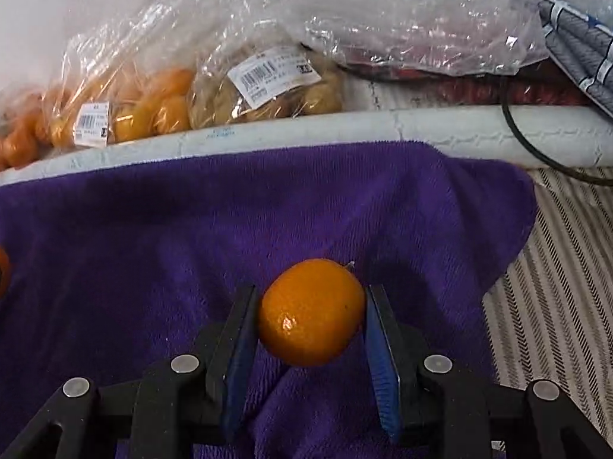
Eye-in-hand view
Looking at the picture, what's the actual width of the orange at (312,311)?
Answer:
0.029 m
